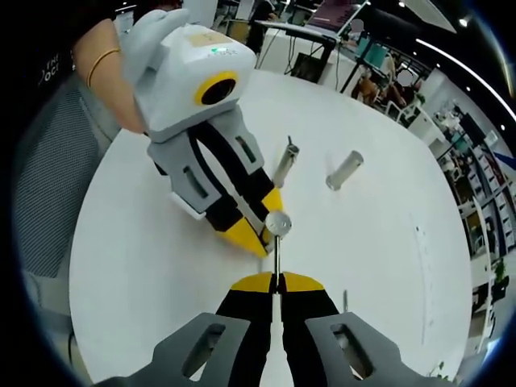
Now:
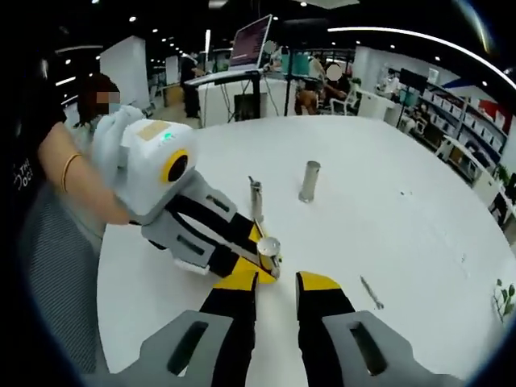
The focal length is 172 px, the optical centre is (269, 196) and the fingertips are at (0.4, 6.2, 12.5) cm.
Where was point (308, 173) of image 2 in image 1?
[348, 162]
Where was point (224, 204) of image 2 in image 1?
[252, 153]
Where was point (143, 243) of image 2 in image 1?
[147, 163]
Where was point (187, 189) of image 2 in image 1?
[219, 121]
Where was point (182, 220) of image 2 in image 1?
[198, 151]
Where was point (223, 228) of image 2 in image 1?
[240, 178]
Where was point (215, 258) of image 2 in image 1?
[216, 207]
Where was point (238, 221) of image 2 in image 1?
[258, 177]
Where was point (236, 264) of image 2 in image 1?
[236, 223]
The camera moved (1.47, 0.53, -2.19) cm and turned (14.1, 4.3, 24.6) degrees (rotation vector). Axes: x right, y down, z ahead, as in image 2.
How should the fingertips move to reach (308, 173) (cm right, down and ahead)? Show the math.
Match in image 1: (348, 162)
Lens distortion: too large to triangulate
Estimated depth ~ 23.4 cm
Right of the camera ~ 5.6 cm
Down from the camera ~ -3.2 cm
From the fingertips = (right, down, depth) - fingertips = (5.6, -3.2, 23.4) - (0.4, 6.2, 12.5) = (5.2, -9.4, 10.9) cm
Would the fingertips close on that exact spot? no
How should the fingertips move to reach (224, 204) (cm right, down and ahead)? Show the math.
Match in image 1: (252, 153)
Lens distortion: small
With the camera's turn undone = (252, 153) rotated by (-14.1, -4.3, -24.6) degrees = (232, 208)
Disparity in x = 232 - 224 = 8 px, too small to triangulate
Estimated depth ~ 16.6 cm
Right of the camera = (x - centre x) * depth / focal length = (224 - 269) * 16.6 / 172 = -4.3 cm
Down from the camera = (y - centre y) * depth / focal length = (204 - 196) * 16.6 / 172 = 0.8 cm
From the fingertips = (right, down, depth) - fingertips = (-4.3, 0.8, 16.6) - (0.4, 6.2, 12.5) = (-4.7, -5.4, 4.1) cm
Would the fingertips close on that exact spot? no
